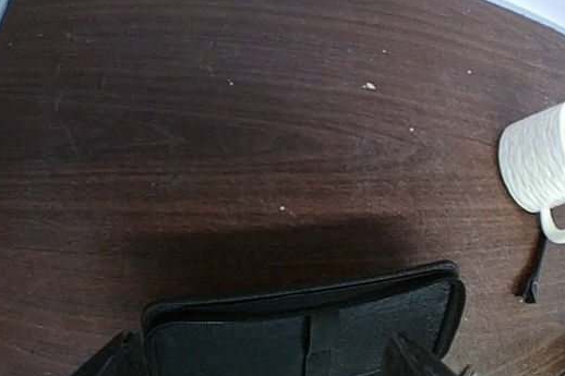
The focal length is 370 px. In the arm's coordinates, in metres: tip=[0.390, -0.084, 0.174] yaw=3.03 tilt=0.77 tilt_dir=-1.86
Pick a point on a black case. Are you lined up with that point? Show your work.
Black case: at (297, 351)
Where the gripper would land if it went straight down: (230, 321)
Gap right in the image ≈ 0.045 m
Gap up in the image ≈ -0.022 m
Image right, in the arm's axes = (cos(yaw), sin(yaw)) = (cos(3.03), sin(3.03)) = (-0.994, 0.111)
Image up, in the arm's axes = (-sin(yaw), cos(yaw)) = (-0.111, -0.994)
Move = gap right · image right + gap up · image up = 0.045 · (-0.994, 0.111) + (-0.022) · (-0.111, -0.994) = (-0.042, 0.027) m
New position = tip + move = (0.390, -0.084) + (-0.042, 0.027) = (0.348, -0.057) m
Distance to move = √((-0.042)² + 0.027²) = 0.050 m
Lined up (within 0.02 m)? 0.050 ≥ 0.02, so no
